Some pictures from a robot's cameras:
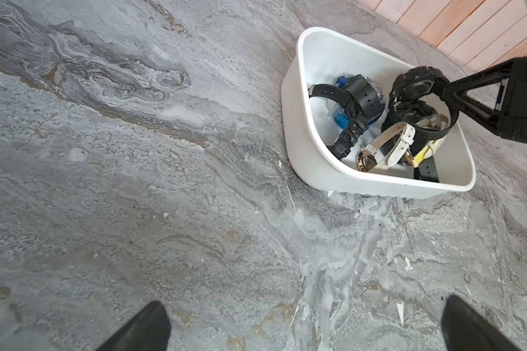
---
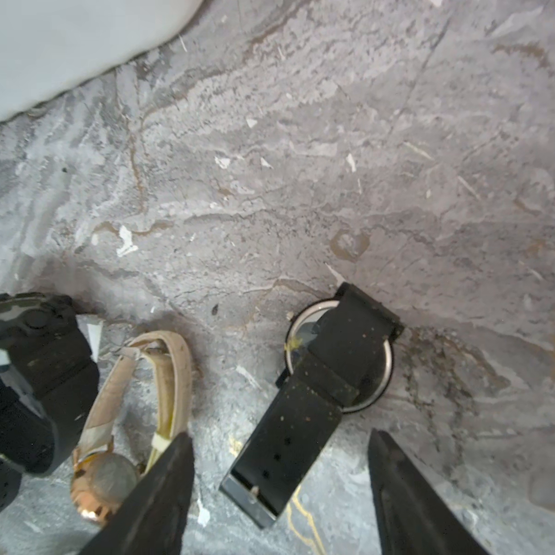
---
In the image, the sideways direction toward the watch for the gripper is left.
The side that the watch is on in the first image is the right.
